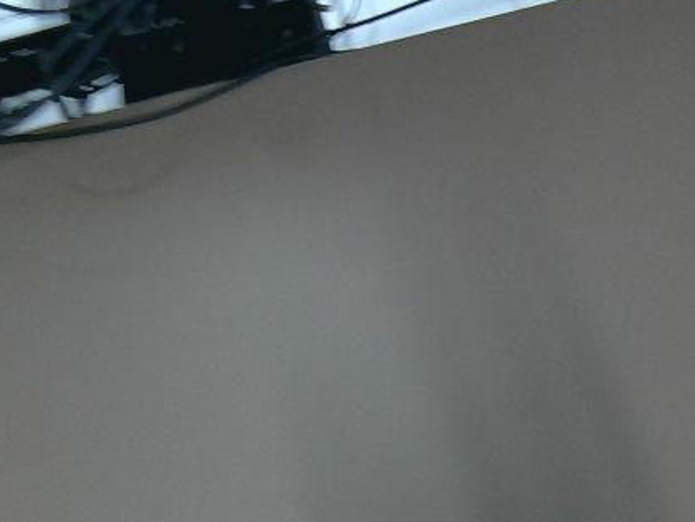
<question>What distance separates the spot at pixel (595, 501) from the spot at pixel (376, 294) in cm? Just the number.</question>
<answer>17.1</answer>
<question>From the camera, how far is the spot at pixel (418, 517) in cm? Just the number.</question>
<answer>40.8</answer>
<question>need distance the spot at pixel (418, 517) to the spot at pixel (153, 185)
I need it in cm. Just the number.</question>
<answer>28.8</answer>
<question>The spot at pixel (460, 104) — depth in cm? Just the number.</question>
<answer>53.0</answer>
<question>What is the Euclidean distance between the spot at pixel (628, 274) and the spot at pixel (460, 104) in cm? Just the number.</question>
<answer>16.2</answer>
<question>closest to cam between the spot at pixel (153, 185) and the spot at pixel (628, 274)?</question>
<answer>spot at pixel (628, 274)</answer>
